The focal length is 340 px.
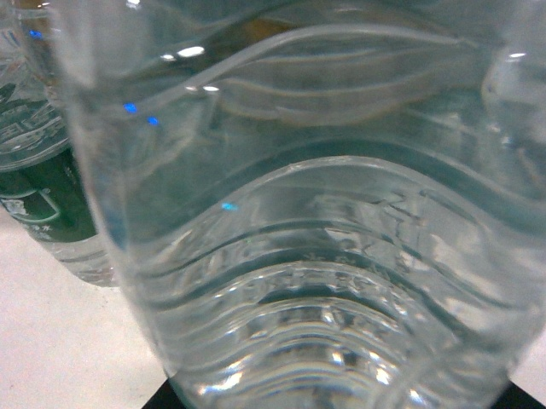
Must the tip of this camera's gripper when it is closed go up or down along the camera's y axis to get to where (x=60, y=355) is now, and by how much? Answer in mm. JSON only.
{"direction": "down", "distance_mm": 66}

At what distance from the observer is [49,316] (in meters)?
0.226

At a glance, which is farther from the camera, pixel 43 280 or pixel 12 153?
pixel 43 280

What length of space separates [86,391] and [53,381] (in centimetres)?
2.3

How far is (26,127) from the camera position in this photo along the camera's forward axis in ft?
0.442

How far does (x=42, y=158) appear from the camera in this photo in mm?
145

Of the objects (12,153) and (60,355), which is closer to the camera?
(12,153)

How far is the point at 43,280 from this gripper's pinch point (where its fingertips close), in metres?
0.231

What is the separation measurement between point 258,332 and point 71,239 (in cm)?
12.5

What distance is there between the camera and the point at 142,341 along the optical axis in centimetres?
21.2

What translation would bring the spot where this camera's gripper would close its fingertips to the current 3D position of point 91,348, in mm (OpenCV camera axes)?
(-126, 63, 110)

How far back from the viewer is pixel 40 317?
226mm

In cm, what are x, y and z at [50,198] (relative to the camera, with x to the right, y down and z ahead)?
(-10.8, -0.6, 15.9)

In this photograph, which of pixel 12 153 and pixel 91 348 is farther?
pixel 91 348

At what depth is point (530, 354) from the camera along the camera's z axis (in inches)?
6.97

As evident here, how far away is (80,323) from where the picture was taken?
0.222 m

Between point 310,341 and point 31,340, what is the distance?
7.78 inches

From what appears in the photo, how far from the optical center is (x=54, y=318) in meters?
0.225

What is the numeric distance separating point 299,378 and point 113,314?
0.174 m

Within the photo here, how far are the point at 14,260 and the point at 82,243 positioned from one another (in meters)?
0.116

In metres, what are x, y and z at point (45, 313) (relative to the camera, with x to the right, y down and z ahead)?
(-0.158, 0.068, 0.228)

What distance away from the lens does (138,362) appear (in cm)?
20.3

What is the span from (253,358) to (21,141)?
127 mm

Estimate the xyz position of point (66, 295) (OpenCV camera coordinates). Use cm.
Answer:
(-14.9, 5.8, 23.5)
